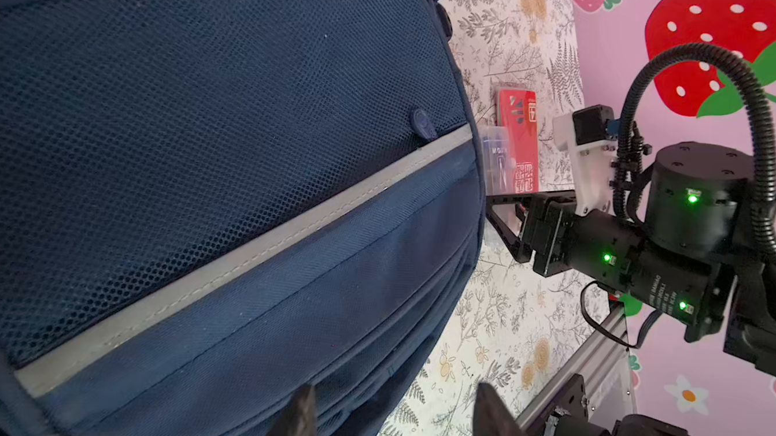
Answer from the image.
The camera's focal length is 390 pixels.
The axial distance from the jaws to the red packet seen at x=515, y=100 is 40.4 centimetres.
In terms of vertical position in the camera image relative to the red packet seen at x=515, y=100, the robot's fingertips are further down.
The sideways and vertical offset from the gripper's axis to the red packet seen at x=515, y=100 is 15.1 centimetres to the right and 4.3 centimetres down.
